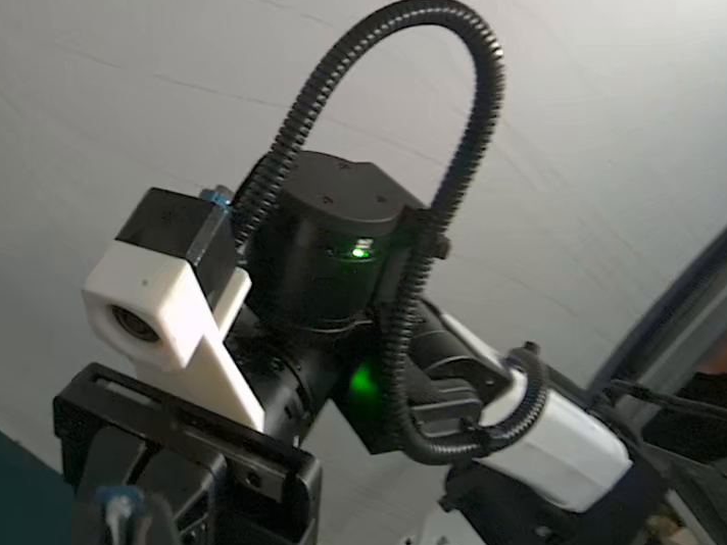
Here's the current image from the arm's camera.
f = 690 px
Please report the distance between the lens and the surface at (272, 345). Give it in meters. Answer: around 0.314 meters
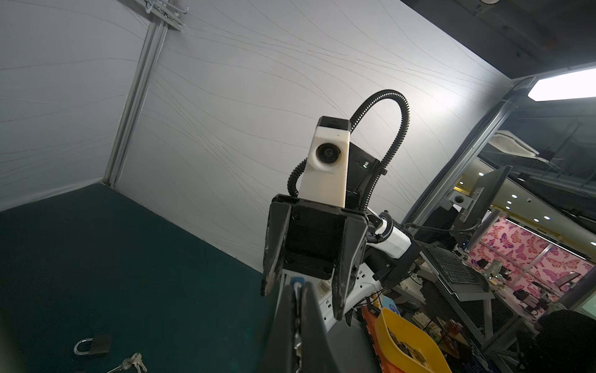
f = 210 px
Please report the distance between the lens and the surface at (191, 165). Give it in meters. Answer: around 0.757 meters
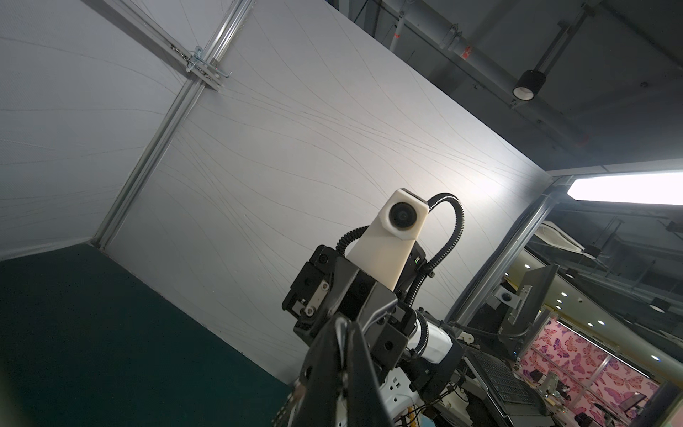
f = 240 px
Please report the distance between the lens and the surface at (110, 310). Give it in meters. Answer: around 0.566 meters
